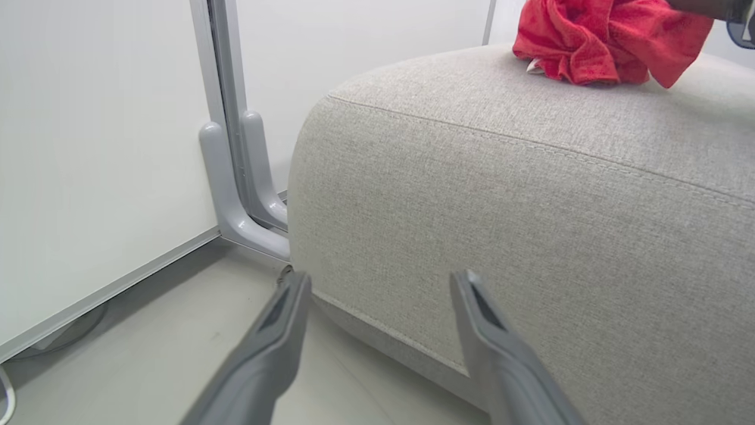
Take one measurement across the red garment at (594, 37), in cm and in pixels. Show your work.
True size: about 15.3 cm
Endpoints: (516, 35), (704, 42)
Size in pixels = sqrt((704 - 516)^2 + (42 - 35)^2) = 188 px
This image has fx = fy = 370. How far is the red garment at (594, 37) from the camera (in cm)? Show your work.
Distance from the camera = focal length * true size / size in pixels = 370 * 15.3 / 188 = 30.1 cm
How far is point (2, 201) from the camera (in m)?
0.350
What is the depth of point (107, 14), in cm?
37.6
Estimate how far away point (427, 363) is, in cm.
39.6
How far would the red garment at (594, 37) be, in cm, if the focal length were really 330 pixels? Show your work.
Distance from the camera = focal length * true size / size in pixels = 330 * 15.3 / 188 = 26.9 cm
